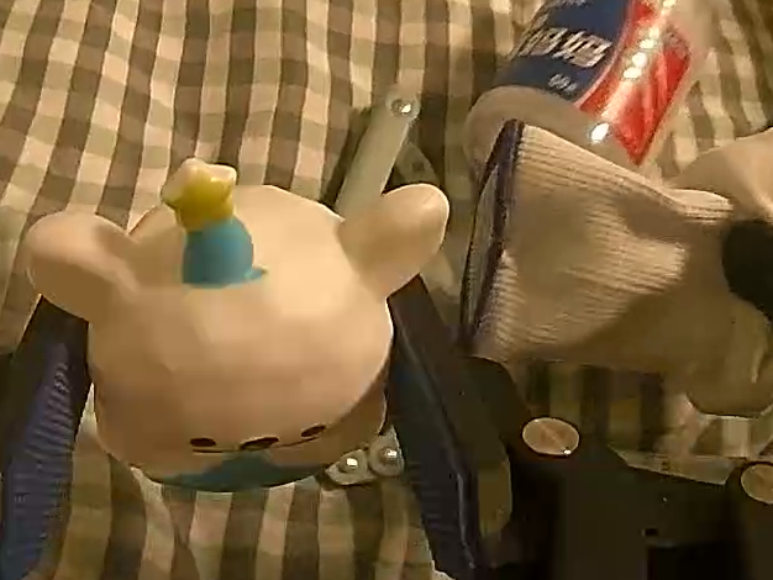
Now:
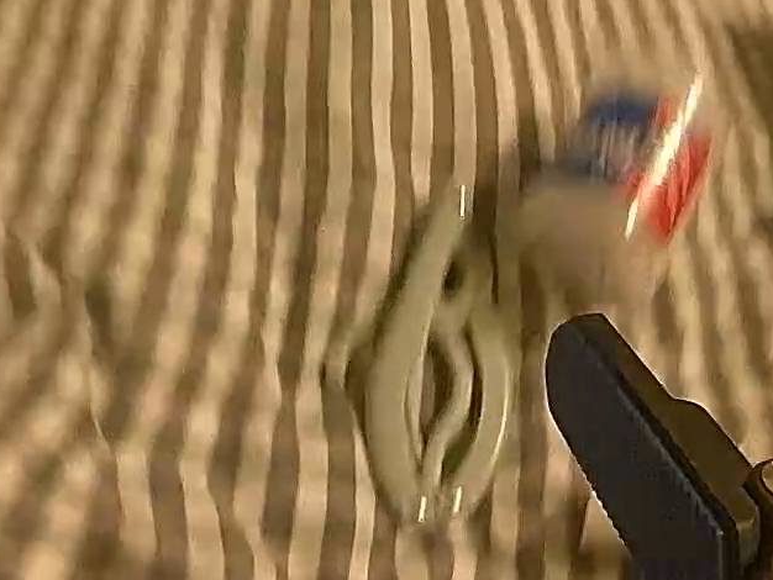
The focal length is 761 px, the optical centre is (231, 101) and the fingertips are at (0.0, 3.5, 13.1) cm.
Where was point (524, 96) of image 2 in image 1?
[479, 0]
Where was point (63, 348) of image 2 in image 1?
out of view
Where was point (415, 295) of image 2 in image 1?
[349, 209]
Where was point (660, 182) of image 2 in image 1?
[632, 91]
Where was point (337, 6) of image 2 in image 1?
out of view
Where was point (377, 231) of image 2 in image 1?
[307, 138]
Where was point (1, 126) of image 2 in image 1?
out of view
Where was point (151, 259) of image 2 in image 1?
[47, 174]
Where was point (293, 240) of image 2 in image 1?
[212, 149]
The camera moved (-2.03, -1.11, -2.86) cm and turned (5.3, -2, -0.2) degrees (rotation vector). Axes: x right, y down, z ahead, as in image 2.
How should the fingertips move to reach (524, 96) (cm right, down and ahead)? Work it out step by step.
Match in image 1: (479, 0)
Lens distortion: too large to triangulate
Depth ≈ 31.2 cm
Right of the camera ≈ 12.6 cm
Down from the camera ≈ -0.2 cm
Offset = (right, down, depth) - fingertips = (12.6, -0.2, 31.2) - (0.0, 3.5, 13.1) = (12.6, -3.7, 18.1) cm
Would the fingertips close on that exact spot? no
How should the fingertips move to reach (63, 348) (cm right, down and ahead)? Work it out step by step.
Match in image 1: out of view, so can't triangulate
Depth ≈ 21.1 cm
Right of the camera ≈ -4.9 cm
Down from the camera ≈ 7.3 cm
Offset = (right, down, depth) - fingertips = (-4.9, 7.3, 21.1) - (0.0, 3.5, 13.1) = (-4.9, 3.8, 8.0) cm
Would the fingertips close on that exact spot? no
